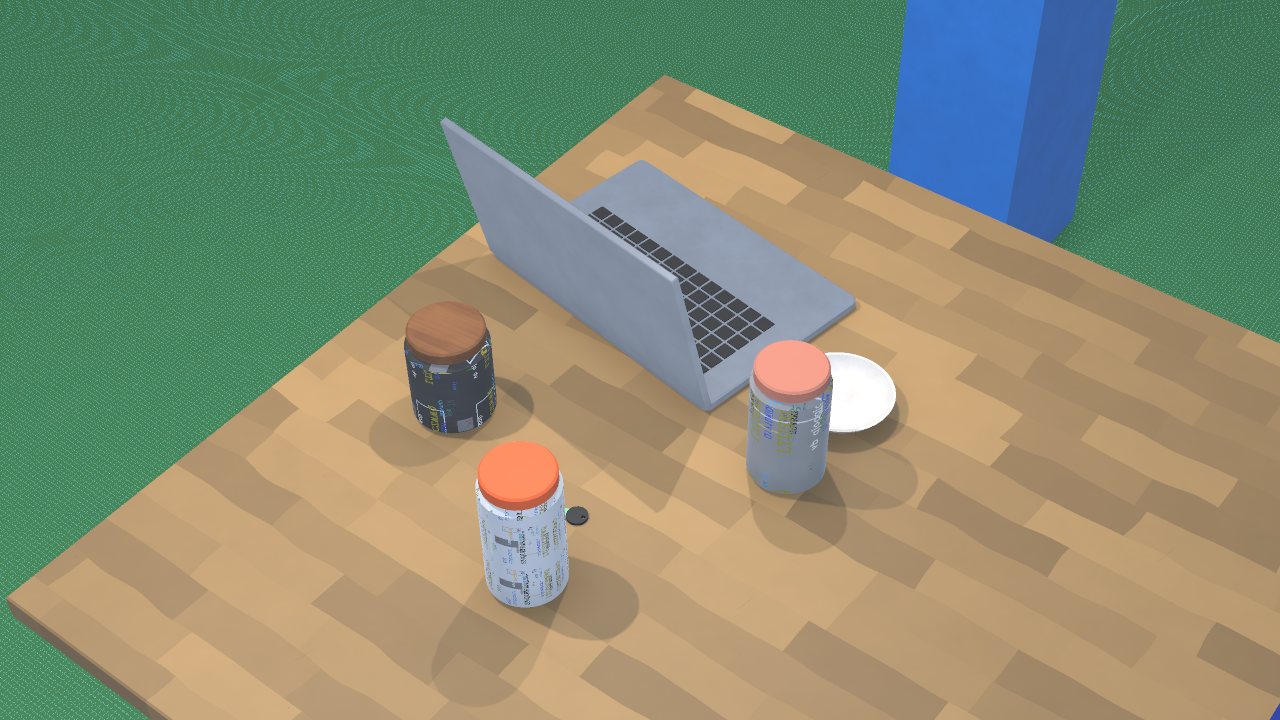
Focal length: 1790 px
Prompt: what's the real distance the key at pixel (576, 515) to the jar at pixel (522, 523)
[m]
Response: 0.17m.

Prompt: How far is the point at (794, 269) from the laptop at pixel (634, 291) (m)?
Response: 0.28m.

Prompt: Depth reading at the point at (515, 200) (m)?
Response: 1.77m.

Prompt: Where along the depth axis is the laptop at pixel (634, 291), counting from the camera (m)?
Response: 1.69m.

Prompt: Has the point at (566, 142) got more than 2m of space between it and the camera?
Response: Yep.

